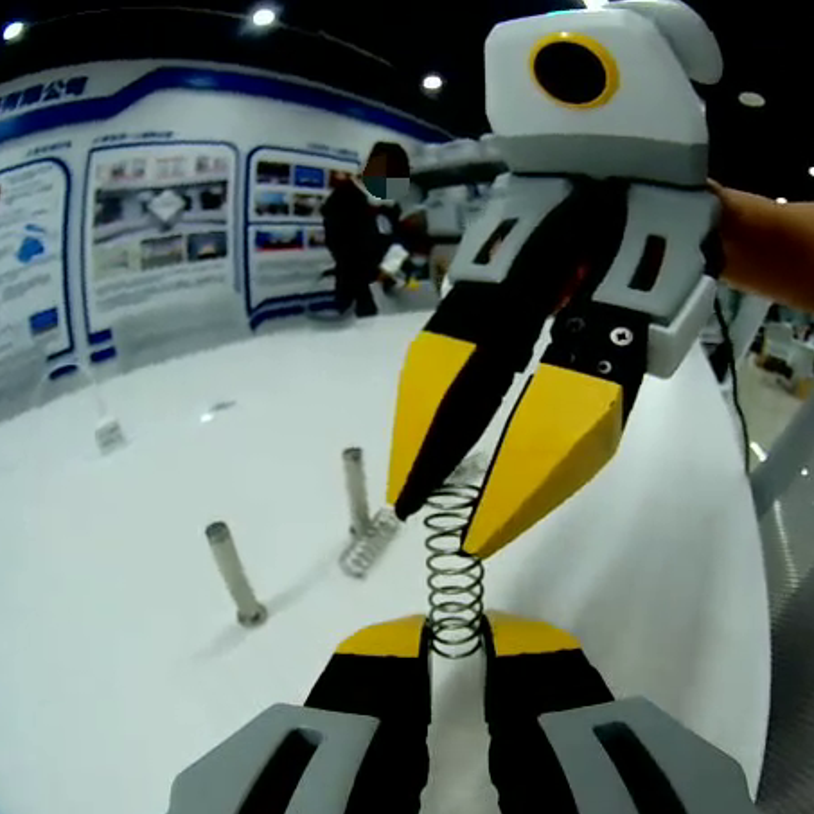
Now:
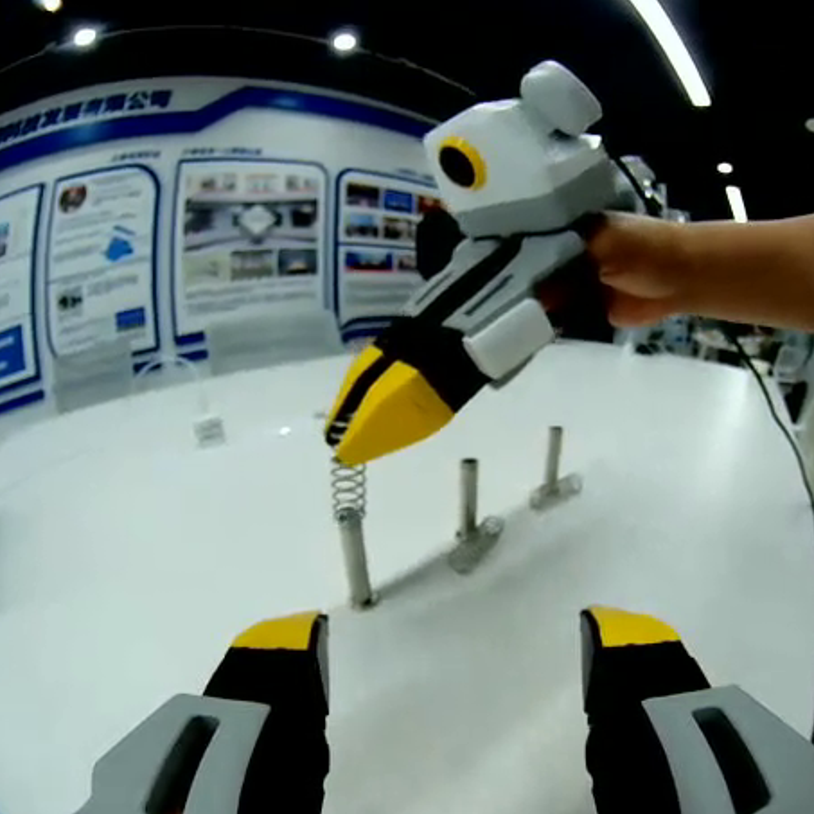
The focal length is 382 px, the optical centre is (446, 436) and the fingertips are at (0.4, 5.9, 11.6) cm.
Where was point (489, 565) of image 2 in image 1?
[386, 565]
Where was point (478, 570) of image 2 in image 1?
[375, 572]
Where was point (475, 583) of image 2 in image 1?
[371, 586]
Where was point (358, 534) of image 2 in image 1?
[230, 547]
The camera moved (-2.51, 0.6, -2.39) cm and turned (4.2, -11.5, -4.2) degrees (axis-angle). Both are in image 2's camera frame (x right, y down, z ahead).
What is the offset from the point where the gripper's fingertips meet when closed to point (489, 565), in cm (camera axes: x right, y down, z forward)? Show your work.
Same point in image 1: (386, 565)
Lens distortion: too large to triangulate
Depth by eye ≈ 23.0 cm
Right of the camera ≈ 2.7 cm
Down from the camera ≈ 8.1 cm
From the fingertips = (right, down, depth) − fingertips = (2.7, 8.1, 23.0) − (0.4, 5.9, 11.6) = (2.3, 2.2, 11.4) cm
Would closing now pinch that exact spot? no
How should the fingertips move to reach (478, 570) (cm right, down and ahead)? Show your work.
Same point in image 1: (375, 572)
Lens distortion: too large to triangulate
Depth by eye ≈ 22.5 cm
Right of the camera ≈ 2.0 cm
Down from the camera ≈ 8.2 cm
From the fingertips = (right, down, depth) − fingertips = (2.0, 8.2, 22.5) − (0.4, 5.9, 11.6) = (1.6, 2.3, 10.9) cm
Would closing now pinch that exact spot? no
